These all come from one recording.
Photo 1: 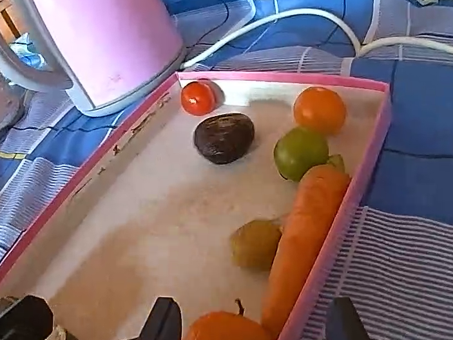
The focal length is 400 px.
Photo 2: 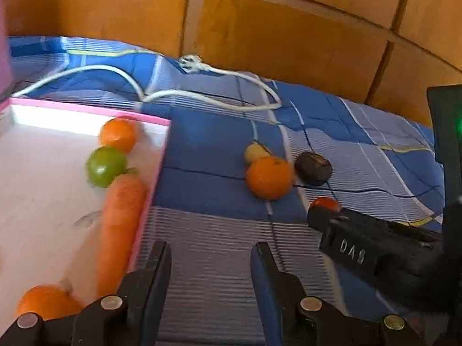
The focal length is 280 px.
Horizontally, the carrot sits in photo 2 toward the left.
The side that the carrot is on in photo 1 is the right.
